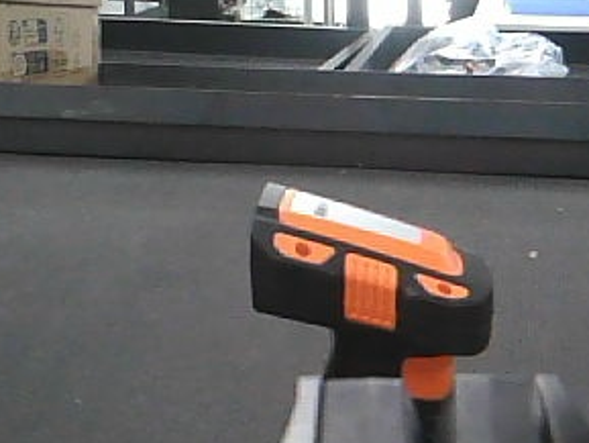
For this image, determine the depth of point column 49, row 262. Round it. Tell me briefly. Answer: Close to 34 in.
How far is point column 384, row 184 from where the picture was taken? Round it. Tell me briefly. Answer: It's 40 in away.
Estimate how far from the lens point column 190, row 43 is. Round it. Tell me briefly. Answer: Estimated at 86 in.
